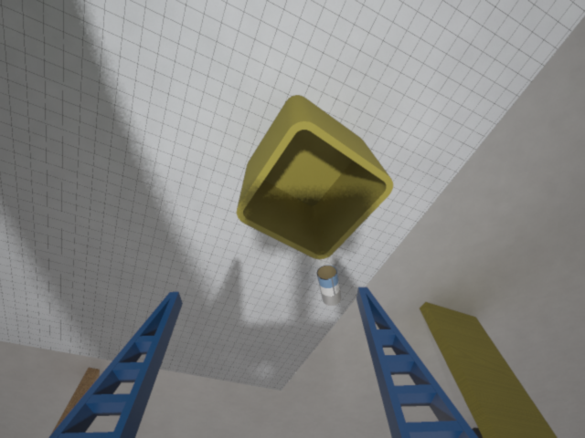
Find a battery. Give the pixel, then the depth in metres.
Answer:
(329, 285), 0.360 metres

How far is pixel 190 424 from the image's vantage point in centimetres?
222.4

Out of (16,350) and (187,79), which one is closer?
(187,79)

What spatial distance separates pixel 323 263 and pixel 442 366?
200.5 centimetres

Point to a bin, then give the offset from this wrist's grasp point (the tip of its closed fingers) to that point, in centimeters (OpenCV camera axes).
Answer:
[311,181], offset (3.1, -7.7, 16.5)

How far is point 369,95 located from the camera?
10.32 inches

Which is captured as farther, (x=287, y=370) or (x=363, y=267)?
(x=287, y=370)

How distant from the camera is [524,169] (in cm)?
111.5

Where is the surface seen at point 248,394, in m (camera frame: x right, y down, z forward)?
(-0.306, 1.213, 2.001)

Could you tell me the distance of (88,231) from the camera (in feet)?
1.09

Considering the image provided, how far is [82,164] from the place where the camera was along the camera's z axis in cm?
28.8

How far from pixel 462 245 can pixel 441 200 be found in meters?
0.29

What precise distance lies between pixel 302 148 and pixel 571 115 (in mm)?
1234

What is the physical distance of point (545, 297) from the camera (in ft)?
5.06

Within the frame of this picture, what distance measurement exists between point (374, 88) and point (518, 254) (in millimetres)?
1508

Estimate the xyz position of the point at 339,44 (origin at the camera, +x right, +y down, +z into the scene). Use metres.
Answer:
(0.039, -0.144, 0.239)

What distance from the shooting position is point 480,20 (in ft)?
0.77

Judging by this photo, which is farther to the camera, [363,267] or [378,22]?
[363,267]

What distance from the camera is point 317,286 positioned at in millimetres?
398
